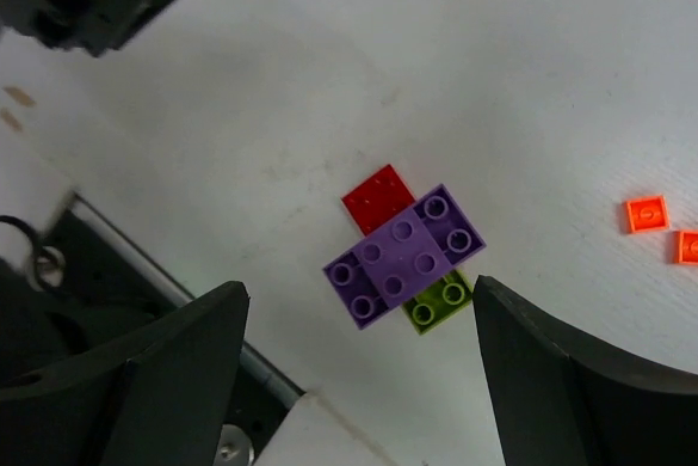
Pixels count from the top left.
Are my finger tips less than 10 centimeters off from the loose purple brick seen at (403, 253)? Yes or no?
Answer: Yes.
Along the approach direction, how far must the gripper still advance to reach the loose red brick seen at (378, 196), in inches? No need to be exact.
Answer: About 3 inches.
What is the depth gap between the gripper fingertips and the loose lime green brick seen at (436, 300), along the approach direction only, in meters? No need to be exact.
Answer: About 0.03 meters.
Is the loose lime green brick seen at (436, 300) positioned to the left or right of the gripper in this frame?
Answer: Right.
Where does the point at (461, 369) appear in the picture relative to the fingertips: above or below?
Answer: Below.
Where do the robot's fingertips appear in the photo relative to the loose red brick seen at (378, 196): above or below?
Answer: Below.
